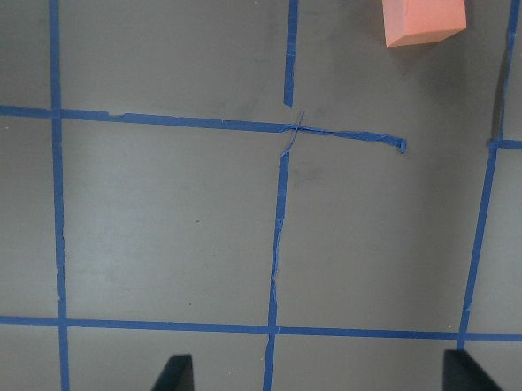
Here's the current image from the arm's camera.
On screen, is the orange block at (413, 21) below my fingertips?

No

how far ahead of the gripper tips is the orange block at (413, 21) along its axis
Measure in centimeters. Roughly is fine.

25 cm

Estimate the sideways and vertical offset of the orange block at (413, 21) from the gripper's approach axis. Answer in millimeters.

Right: 105 mm; up: 212 mm

